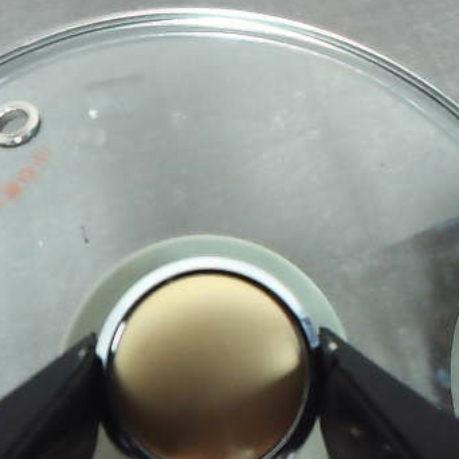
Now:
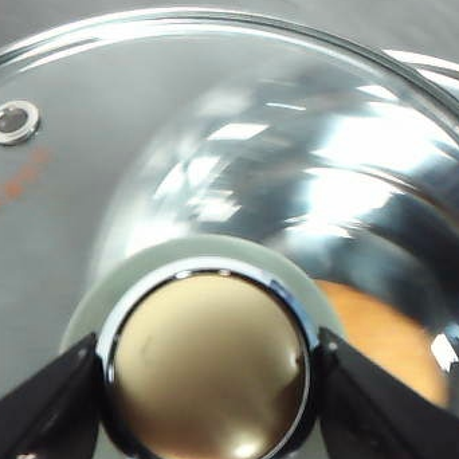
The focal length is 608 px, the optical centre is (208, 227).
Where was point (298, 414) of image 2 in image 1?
moved
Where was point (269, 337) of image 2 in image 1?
moved
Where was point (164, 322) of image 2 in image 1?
moved
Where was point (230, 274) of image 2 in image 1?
moved
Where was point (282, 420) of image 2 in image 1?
moved
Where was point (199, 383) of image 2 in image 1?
moved
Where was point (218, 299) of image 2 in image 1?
moved
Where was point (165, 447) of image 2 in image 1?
moved
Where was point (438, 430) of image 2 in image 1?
on the gripper
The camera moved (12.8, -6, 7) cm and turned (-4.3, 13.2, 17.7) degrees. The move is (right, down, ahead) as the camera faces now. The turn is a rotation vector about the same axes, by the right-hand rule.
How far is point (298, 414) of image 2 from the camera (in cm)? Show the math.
Same point in image 1: it moved, so can't triangulate
Depth by eye ≈ 11.0 cm
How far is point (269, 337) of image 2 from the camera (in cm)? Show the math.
Same point in image 1: it moved, so can't triangulate
Depth by eye ≈ 11.2 cm
